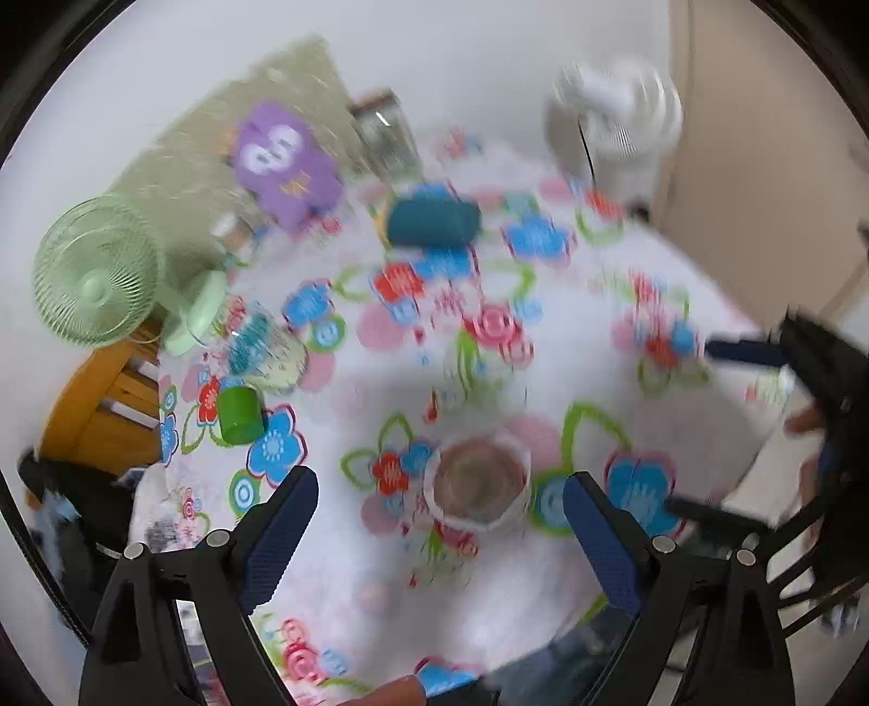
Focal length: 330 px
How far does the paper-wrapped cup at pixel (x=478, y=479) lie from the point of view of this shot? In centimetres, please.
19.2 cm from the camera.
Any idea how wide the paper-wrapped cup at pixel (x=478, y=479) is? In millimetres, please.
Looks like 64 mm.
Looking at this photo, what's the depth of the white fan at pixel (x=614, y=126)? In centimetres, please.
About 50.2 cm from the camera.
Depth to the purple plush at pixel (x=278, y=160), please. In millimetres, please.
Roughly 379 mm from the viewpoint.
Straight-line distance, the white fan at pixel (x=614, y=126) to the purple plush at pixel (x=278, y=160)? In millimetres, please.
The distance is about 682 mm.
